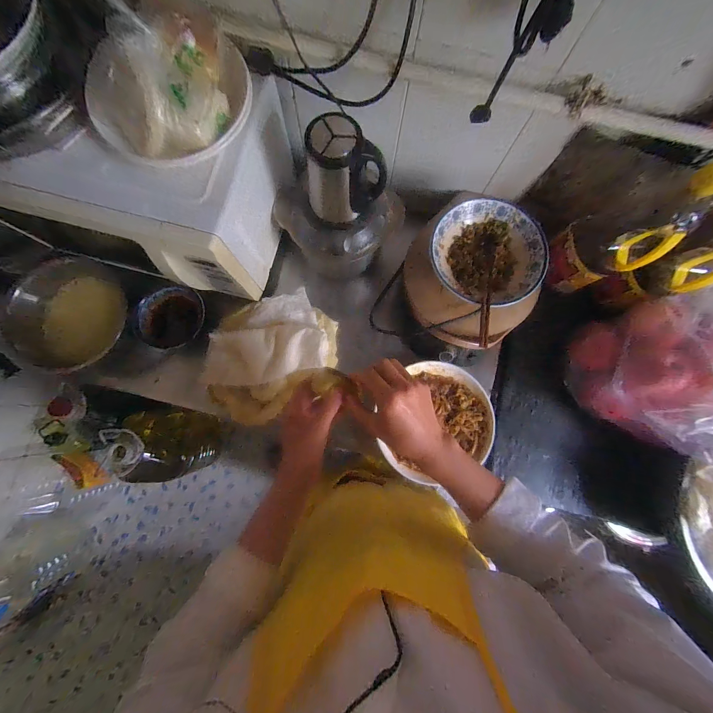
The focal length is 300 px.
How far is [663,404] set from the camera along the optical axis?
498 millimetres

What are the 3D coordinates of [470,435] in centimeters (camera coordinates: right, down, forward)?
(24.0, 16.7, 63.3)

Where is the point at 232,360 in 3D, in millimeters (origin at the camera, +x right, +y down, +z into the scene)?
(-246, 8, 594)

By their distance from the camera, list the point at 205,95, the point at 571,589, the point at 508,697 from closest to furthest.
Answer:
the point at 508,697
the point at 571,589
the point at 205,95

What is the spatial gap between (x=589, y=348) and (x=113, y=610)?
197.1 centimetres

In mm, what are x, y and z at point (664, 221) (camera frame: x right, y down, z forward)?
(480, -211, 467)

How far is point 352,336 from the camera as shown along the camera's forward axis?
0.723 metres

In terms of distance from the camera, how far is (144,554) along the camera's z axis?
1.313 meters

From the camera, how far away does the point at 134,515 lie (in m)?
1.321

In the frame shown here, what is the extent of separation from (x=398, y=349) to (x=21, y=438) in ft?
4.777

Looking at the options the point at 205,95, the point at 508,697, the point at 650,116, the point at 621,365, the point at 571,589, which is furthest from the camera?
the point at 621,365

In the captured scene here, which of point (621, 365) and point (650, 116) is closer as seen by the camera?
point (650, 116)

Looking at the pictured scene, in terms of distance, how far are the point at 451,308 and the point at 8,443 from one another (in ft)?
5.173

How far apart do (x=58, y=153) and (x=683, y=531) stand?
1.223 meters

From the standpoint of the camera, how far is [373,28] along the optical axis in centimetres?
43.0

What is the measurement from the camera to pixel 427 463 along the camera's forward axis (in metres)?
0.367

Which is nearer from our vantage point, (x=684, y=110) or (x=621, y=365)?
(x=684, y=110)

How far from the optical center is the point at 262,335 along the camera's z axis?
0.618 m

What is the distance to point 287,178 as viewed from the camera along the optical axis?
63.1 centimetres

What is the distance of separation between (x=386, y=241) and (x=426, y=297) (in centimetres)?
22.4

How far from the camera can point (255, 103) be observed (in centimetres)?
46.1

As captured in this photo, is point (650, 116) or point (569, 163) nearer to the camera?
point (650, 116)

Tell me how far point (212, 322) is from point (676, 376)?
0.884 m
